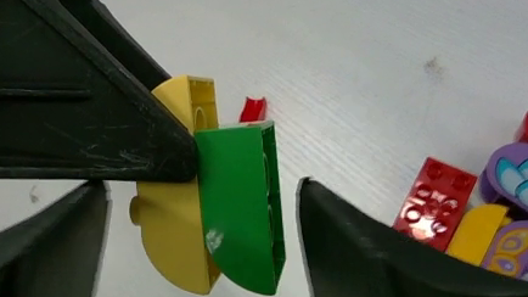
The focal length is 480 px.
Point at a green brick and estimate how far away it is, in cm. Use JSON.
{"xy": [237, 155], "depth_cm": 13.0}
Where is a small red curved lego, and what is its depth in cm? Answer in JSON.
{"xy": [251, 112], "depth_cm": 38.9}
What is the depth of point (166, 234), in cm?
14.1
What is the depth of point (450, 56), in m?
0.364
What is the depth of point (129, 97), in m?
0.131
